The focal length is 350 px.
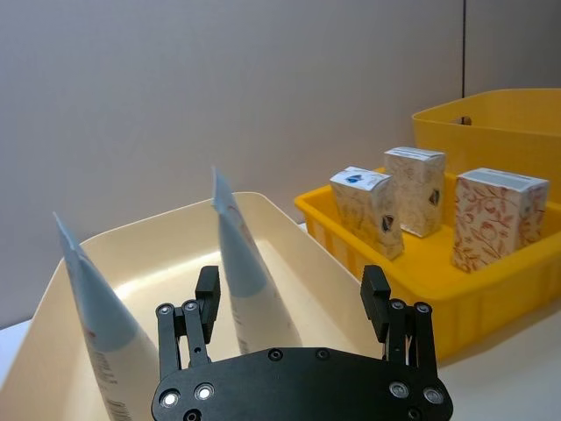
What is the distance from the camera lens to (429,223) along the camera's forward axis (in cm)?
41.4

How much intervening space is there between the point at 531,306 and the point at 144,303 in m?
0.40

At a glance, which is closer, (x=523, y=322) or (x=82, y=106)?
(x=523, y=322)

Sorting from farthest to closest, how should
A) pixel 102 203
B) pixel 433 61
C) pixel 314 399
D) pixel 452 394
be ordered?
pixel 433 61 > pixel 102 203 > pixel 452 394 > pixel 314 399

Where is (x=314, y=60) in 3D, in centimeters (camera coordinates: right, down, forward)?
(4.6, -20.0, 45.6)

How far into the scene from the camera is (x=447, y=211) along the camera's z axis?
42.1cm

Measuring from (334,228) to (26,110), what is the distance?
349 millimetres

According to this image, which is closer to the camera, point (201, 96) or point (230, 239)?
point (230, 239)

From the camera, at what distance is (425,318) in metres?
0.15

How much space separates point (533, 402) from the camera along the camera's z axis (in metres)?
0.23

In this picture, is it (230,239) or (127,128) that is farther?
(127,128)

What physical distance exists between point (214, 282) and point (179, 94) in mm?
313

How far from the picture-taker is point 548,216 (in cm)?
30.7

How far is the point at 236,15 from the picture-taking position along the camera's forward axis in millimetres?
405

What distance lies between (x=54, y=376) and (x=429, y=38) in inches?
23.97

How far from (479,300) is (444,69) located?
41.7 cm

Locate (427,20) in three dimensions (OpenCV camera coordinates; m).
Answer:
(0.214, -0.277, 0.495)

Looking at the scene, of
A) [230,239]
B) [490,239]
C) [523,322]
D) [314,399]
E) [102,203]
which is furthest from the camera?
[102,203]

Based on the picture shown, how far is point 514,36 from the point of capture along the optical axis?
0.56m

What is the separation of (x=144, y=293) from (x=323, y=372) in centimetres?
36.3

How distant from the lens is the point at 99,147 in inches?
15.86

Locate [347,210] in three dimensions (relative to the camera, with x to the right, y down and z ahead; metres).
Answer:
(0.075, -0.001, 0.384)

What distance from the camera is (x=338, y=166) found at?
52.4 centimetres
